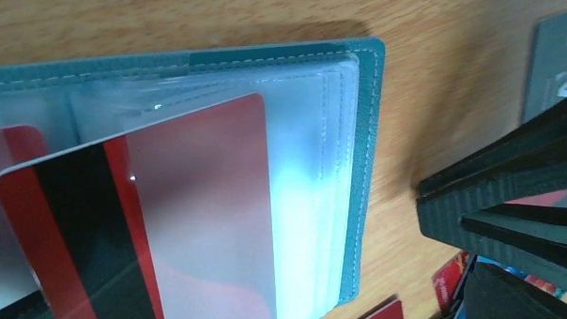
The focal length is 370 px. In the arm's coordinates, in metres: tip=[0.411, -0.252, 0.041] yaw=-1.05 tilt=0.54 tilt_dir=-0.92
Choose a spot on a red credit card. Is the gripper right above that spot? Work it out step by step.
Red credit card: at (446, 281)
Where the gripper would land: (269, 252)
Error right in the picture ≈ 0.106 m
Error up in the picture ≈ -0.065 m
Picture right, in the arm's axes = (cos(yaw), sin(yaw)) = (cos(-1.05), sin(-1.05)) = (0.498, -0.867)
Picture up, in the arm's axes = (-sin(yaw), cos(yaw)) = (0.867, 0.498)
Move = error right * picture right + error up * picture up = 0.106 * (0.498, -0.867) + (-0.065) * (0.867, 0.498) = (-0.004, -0.124) m
Goal = tip + move = (0.411, -0.252) + (-0.004, -0.124) = (0.407, -0.376) m
Length of the move = sqrt((-0.004)^2 + (-0.124)^2) = 0.124 m
Lined up (within 0.02 m)? 0.124 >= 0.02, so no
